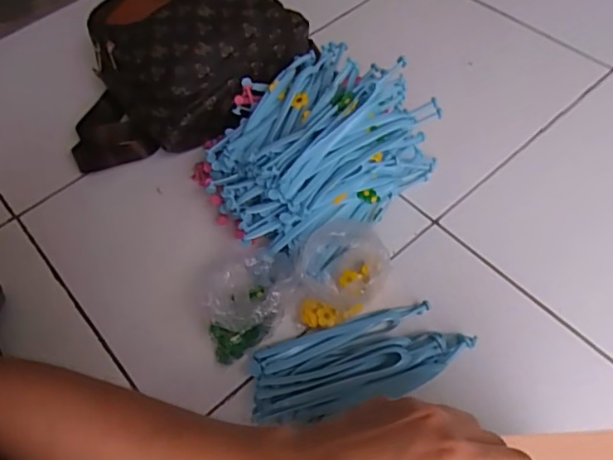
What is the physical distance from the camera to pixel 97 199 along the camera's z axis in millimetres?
730

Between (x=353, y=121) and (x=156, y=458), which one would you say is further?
(x=353, y=121)

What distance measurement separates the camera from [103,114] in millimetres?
775

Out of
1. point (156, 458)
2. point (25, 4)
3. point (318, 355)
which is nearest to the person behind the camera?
point (156, 458)

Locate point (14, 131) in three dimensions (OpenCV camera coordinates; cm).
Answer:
(-48.8, -16.5, 90.3)

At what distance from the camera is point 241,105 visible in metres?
0.715

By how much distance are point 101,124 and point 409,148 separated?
43.4cm

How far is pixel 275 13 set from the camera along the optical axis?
70.4 centimetres

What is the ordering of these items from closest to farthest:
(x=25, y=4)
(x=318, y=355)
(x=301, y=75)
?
(x=318, y=355), (x=301, y=75), (x=25, y=4)

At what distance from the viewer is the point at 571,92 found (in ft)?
2.522

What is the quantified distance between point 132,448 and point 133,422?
0.60 inches

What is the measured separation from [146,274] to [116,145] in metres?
0.181

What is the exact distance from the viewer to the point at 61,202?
73.0 cm

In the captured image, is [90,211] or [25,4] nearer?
[90,211]

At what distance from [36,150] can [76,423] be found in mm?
747

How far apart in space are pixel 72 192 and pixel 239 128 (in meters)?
0.258

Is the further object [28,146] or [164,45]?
[28,146]

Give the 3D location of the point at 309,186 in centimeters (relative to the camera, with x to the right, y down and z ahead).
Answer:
(0.3, -4.8, 59.4)

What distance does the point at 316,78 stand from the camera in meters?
0.673

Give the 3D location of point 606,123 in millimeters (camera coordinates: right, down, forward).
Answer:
(415, -147, 746)

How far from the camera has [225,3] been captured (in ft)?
2.269

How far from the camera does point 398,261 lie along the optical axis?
0.652 metres

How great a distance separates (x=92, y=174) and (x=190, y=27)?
238mm
